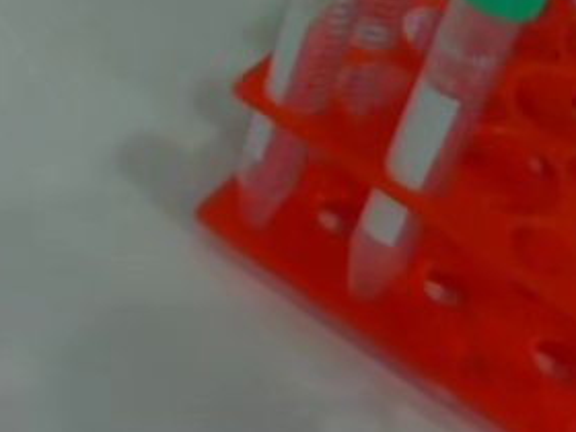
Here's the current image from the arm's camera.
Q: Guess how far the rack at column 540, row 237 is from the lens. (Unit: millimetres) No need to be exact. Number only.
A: 298
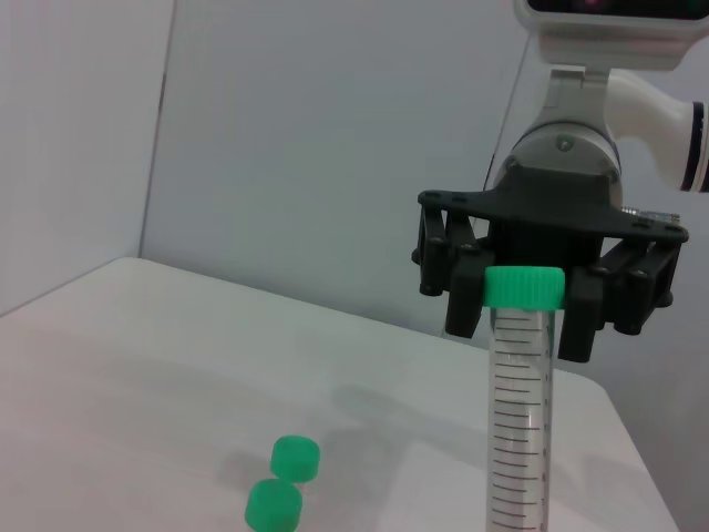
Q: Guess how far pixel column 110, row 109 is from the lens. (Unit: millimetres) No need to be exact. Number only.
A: 675
